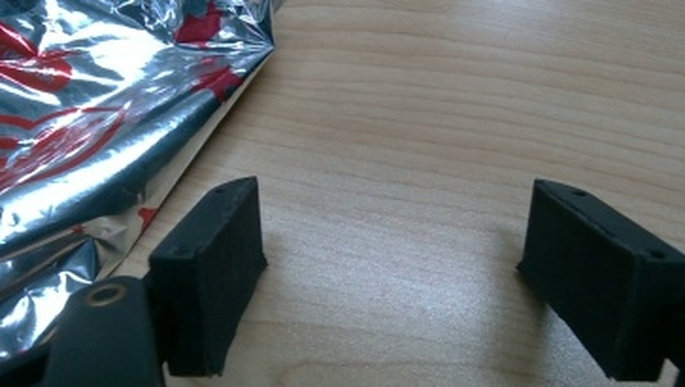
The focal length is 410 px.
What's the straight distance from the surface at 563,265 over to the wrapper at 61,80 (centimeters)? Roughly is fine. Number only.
14
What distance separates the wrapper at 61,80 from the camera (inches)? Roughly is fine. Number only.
5
